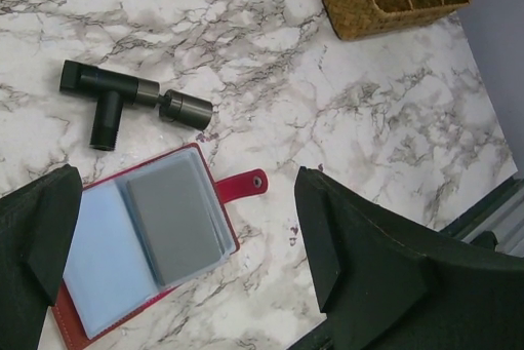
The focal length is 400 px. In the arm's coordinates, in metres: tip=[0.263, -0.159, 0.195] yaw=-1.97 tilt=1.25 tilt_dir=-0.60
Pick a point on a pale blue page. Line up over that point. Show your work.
Pale blue page: pixel (105, 256)
Going straight down, the gripper lands at: (74, 218)
Error right in the picture ~ 0.022 m
Error up in the picture ~ -0.027 m
Picture right, in the arm's axes = (cos(yaw), sin(yaw)) = (cos(-1.97), sin(-1.97)) = (-0.389, -0.921)
Picture up, in the arm's axes = (-sin(yaw), cos(yaw)) = (0.921, -0.389)
Move = error right * picture right + error up * picture up = 0.022 * (-0.389, -0.921) + (-0.027) * (0.921, -0.389) = (-0.033, -0.010) m
Goal = tip + move = (0.263, -0.159) + (-0.033, -0.010) = (0.230, -0.169) m
Distance to move = sqrt((-0.033)**2 + (-0.010)**2) = 0.034 m
Lined up before the move (within 0.02 m)? 0.034 >= 0.02, so no
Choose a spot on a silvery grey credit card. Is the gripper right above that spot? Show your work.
Silvery grey credit card: pixel (171, 220)
Going straight down, the gripper lands at: (74, 218)
Error right in the picture ~ 0.071 m
Error up in the picture ~ 0.001 m
Picture right, in the arm's axes = (cos(yaw), sin(yaw)) = (cos(-1.97), sin(-1.97)) = (-0.389, -0.921)
Picture up, in the arm's axes = (-sin(yaw), cos(yaw)) = (0.921, -0.389)
Move = error right * picture right + error up * picture up = 0.071 * (-0.389, -0.921) + 0.001 * (0.921, -0.389) = (-0.027, -0.066) m
Goal = tip + move = (0.263, -0.159) + (-0.027, -0.066) = (0.236, -0.225) m
Distance to move = sqrt((-0.027)**2 + (-0.066)**2) = 0.071 m
Lined up (within 0.02 m)? 0.071 >= 0.02, so no
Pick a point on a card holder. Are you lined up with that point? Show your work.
Card holder: pixel (79, 327)
Going straight down, the gripper lands at: (74, 218)
Error right in the picture ~ 0.010 m
Error up in the picture ~ -0.074 m
Picture right, in the arm's axes = (cos(yaw), sin(yaw)) = (cos(-1.97), sin(-1.97)) = (-0.389, -0.921)
Picture up, in the arm's axes = (-sin(yaw), cos(yaw)) = (0.921, -0.389)
Move = error right * picture right + error up * picture up = 0.010 * (-0.389, -0.921) + (-0.074) * (0.921, -0.389) = (-0.072, 0.020) m
Goal = tip + move = (0.263, -0.159) + (-0.072, 0.020) = (0.191, -0.139) m
Distance to move = sqrt((-0.072)**2 + 0.020**2) = 0.075 m
Lined up (within 0.02 m)? 0.075 >= 0.02, so no
